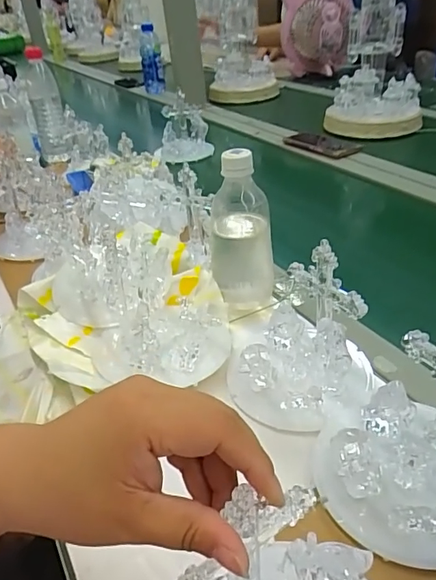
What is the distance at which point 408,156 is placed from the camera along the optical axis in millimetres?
1048

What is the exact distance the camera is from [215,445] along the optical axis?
0.200m

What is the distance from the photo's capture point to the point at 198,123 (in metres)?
1.043

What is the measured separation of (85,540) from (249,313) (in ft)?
1.155

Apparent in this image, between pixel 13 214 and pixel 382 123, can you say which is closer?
pixel 13 214

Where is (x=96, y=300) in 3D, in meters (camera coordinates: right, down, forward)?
(-0.129, 0.011, 0.507)

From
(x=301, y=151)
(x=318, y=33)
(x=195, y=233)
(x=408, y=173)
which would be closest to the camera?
(x=195, y=233)

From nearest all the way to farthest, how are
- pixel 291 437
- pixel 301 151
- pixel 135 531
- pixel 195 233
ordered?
1. pixel 135 531
2. pixel 291 437
3. pixel 195 233
4. pixel 301 151

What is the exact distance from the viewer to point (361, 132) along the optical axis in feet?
3.440

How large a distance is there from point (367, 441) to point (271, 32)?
1682mm

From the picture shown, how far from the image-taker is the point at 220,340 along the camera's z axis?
45.0 centimetres

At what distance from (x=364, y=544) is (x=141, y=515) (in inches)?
7.21

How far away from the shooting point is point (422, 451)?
33.4cm

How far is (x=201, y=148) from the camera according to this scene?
1.058m

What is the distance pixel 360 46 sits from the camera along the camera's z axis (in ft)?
3.437

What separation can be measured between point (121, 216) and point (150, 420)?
0.464m

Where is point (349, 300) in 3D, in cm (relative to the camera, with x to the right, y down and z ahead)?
(10.7, 0.9, 38.7)

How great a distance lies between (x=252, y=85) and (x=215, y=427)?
144.4 centimetres

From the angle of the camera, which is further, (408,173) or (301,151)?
(301,151)

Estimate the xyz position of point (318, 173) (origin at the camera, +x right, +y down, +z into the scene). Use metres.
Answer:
(0.196, -0.228, 0.924)

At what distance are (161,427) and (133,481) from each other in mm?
27

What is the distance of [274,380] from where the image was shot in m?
0.425

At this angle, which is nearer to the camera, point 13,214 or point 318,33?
point 13,214
